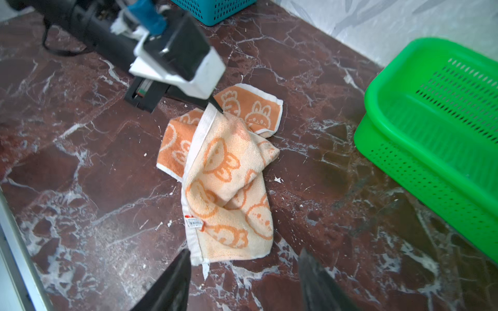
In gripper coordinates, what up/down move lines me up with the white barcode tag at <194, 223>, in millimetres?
down: 80 millimetres

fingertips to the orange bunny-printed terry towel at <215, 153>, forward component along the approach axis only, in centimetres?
14.2 centimetres

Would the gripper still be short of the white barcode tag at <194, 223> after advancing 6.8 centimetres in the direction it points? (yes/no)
yes

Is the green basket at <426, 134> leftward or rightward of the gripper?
right

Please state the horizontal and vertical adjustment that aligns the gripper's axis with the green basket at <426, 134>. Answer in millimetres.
right: 358 millimetres, down: 28 millimetres

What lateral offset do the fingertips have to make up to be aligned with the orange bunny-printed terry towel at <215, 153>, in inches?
left: 1.3 inches

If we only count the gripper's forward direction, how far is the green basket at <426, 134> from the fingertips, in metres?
0.255 metres

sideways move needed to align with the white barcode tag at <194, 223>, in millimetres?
left: 58 millimetres

